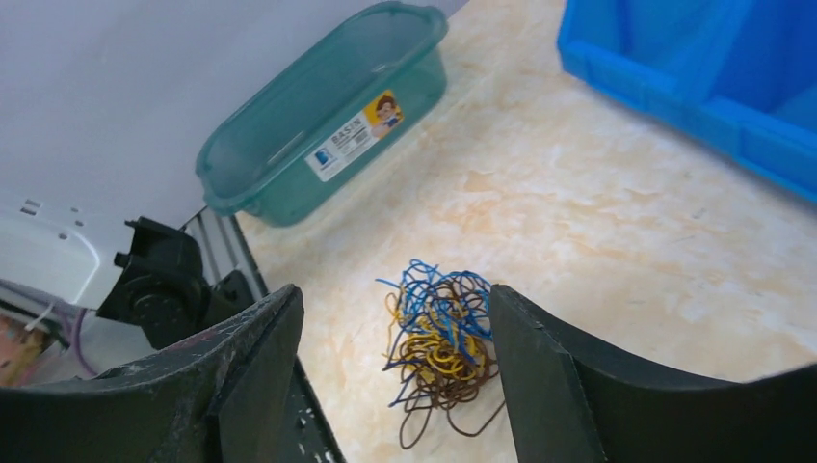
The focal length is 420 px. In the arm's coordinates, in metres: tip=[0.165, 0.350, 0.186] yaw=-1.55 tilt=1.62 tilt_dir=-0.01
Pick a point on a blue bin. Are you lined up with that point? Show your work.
Blue bin: pixel (704, 62)
Going straight down, the gripper lands at: (523, 436)
Offset right in the picture: about 0.182 m
Offset up in the picture: about 0.180 m
Picture right, in the arm's axes = (cos(yaw), sin(yaw)) = (cos(-1.55), sin(-1.55)) = (0.021, -1.000)
Picture up, in the arm's axes = (-sin(yaw), cos(yaw)) = (1.000, 0.021)
Move = offset right * picture right + offset up * picture up = 0.182 * (0.021, -1.000) + 0.180 * (1.000, 0.021) = (0.184, -0.178) m
Goal = tip + move = (0.165, 0.350) + (0.184, -0.178) = (0.349, 0.172) m
Length of the move = sqrt(0.184^2 + (-0.178)^2) = 0.256 m
Lined up (within 0.02 m)? 0.256 >= 0.02, so no
